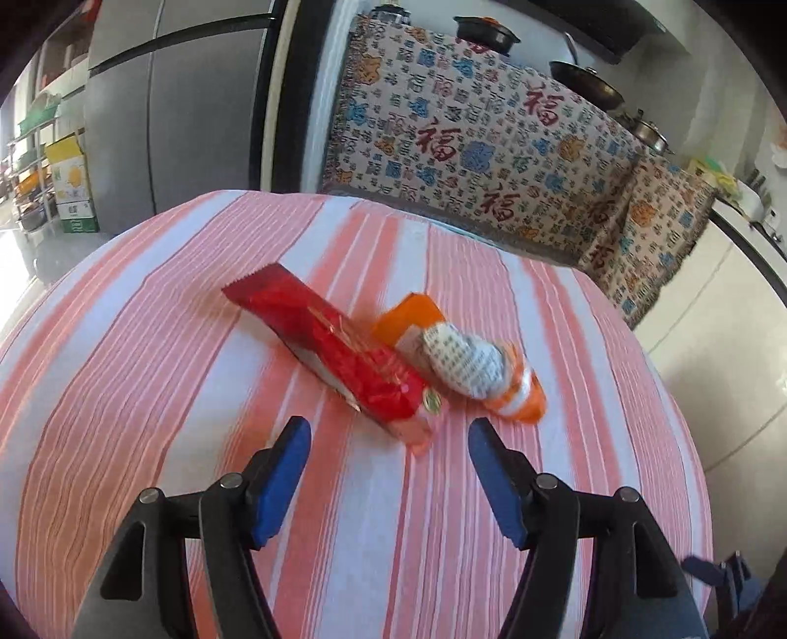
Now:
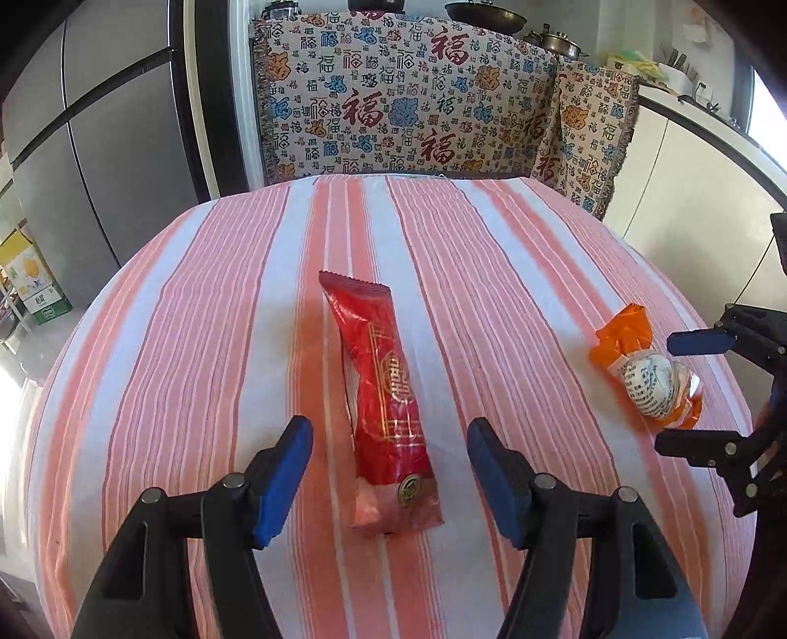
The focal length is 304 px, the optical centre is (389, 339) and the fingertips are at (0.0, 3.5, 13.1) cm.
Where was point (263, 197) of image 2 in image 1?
[292, 204]
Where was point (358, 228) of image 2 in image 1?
[377, 273]
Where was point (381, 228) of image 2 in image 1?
[401, 288]
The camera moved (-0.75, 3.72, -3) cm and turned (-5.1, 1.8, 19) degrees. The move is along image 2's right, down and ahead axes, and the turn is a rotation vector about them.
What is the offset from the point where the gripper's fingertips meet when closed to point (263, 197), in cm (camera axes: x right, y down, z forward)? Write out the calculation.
Same point in image 1: (292, 204)
Lens distortion: too large to triangulate
Depth by eye: about 27.3 cm
Right of the camera: about -13.2 cm
Down from the camera: about -14.9 cm
From the fingertips = (right, down, depth) - fingertips = (-13.2, -14.9, 27.3) - (0.0, 3.5, 13.1) = (-13.2, -18.4, 14.2) cm
Between the fingers? no
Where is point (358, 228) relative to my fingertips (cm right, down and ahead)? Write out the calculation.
Same point in image 1: (377, 273)
Lens distortion: too large to triangulate
Depth by eye: about 23.9 cm
Right of the camera: about -2.5 cm
Down from the camera: about -9.2 cm
From the fingertips = (right, down, depth) - fingertips = (-2.5, -9.2, 23.9) - (0.0, 3.5, 13.1) = (-2.5, -12.7, 10.8) cm
Between the fingers? no
